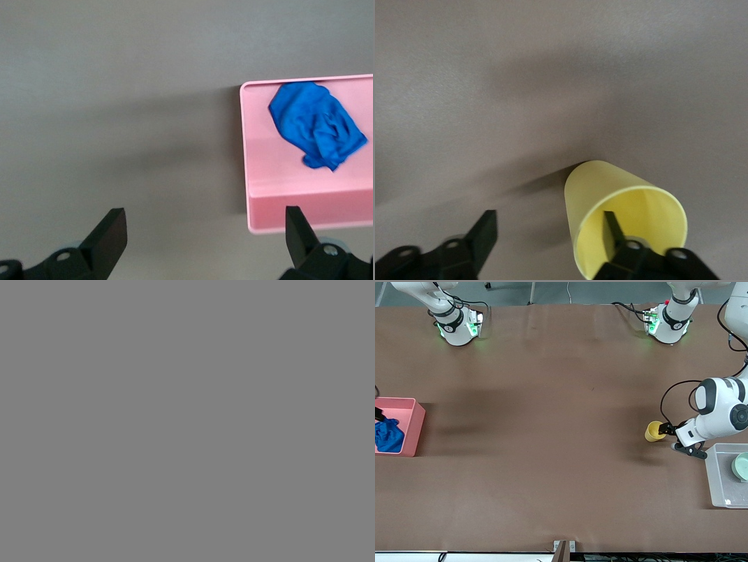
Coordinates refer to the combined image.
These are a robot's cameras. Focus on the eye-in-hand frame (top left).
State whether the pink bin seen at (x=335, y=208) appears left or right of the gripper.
Right.
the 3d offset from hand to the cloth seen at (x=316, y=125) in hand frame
Right: 17.1 cm / up: 0.5 cm / forward: 29.9 cm.
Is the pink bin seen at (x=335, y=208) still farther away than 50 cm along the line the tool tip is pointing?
No.
